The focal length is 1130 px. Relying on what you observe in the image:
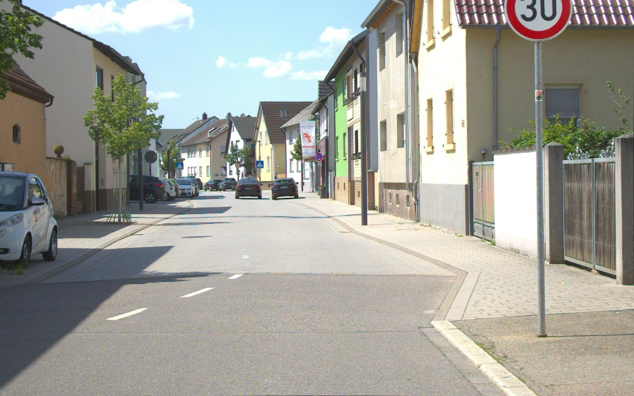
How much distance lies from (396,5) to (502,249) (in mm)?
17486

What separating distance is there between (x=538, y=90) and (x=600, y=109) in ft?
5.08

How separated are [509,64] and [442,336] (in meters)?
16.1

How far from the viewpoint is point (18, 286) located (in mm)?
15491

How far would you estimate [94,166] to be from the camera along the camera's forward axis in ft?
158

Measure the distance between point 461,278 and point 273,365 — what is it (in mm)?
7198

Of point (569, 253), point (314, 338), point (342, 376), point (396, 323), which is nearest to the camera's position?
point (342, 376)

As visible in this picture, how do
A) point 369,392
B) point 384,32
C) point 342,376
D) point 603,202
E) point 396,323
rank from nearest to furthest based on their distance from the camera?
1. point 369,392
2. point 342,376
3. point 396,323
4. point 603,202
5. point 384,32

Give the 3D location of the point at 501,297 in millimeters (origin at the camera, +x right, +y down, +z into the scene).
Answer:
(2183, 1206, 13262)

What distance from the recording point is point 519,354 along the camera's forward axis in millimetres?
9560

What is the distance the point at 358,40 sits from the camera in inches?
1882

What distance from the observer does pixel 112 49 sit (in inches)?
1992

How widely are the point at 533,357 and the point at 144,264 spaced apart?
34.1 ft

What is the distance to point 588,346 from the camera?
965 centimetres

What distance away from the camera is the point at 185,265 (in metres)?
18.3

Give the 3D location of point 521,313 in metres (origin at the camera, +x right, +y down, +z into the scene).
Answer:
(2.18, 1.25, 11.95)

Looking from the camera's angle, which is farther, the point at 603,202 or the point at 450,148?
the point at 450,148

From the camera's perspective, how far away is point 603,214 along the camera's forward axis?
623 inches

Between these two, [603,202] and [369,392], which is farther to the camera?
[603,202]

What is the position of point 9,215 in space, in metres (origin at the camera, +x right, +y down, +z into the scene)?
(-4.85, 0.35, 17.96)

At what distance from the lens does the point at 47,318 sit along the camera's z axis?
1216cm

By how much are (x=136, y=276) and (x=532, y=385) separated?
9256 mm

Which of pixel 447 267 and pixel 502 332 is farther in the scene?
pixel 447 267
